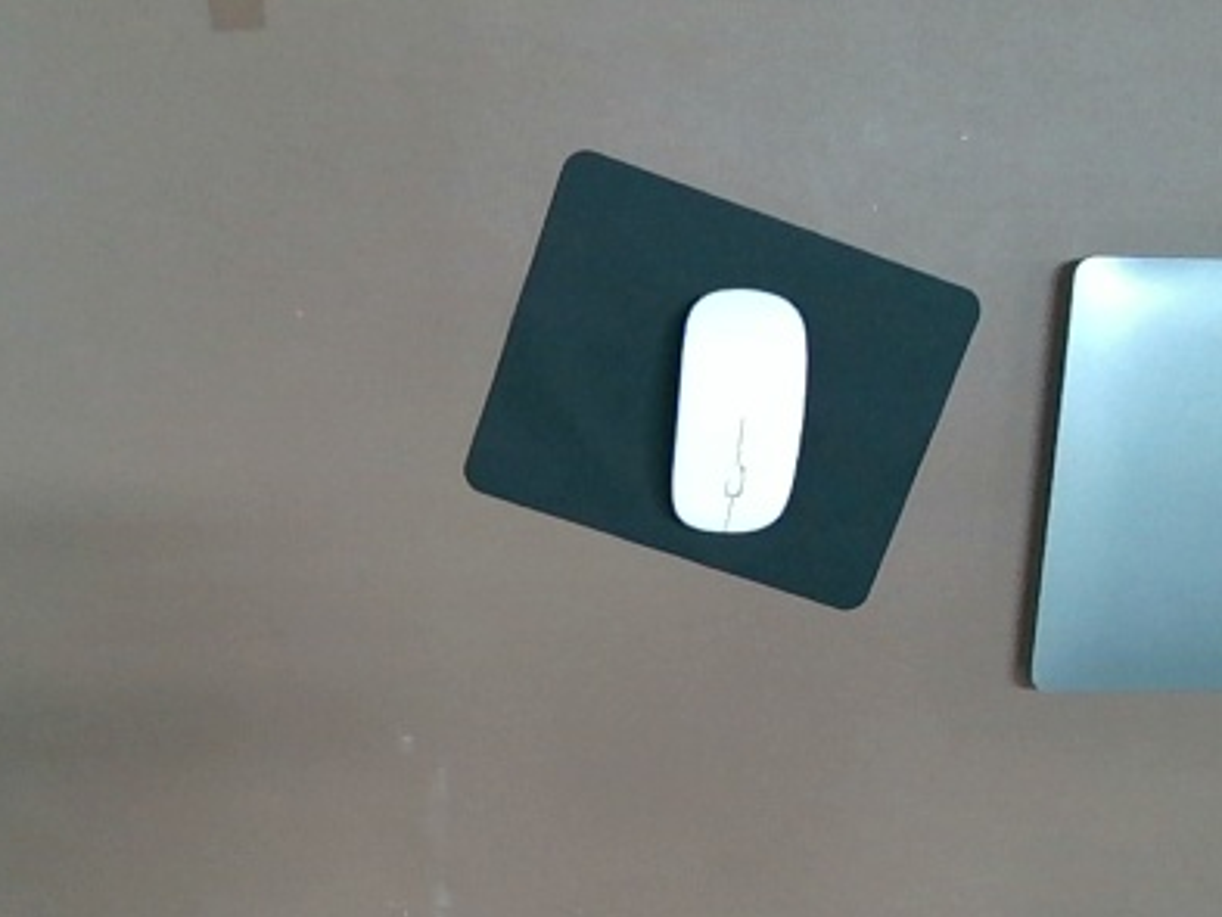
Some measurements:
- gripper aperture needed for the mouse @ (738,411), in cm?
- about 5.8 cm
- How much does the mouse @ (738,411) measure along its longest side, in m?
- about 0.113 m
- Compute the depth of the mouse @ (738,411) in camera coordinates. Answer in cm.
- about 55.7 cm
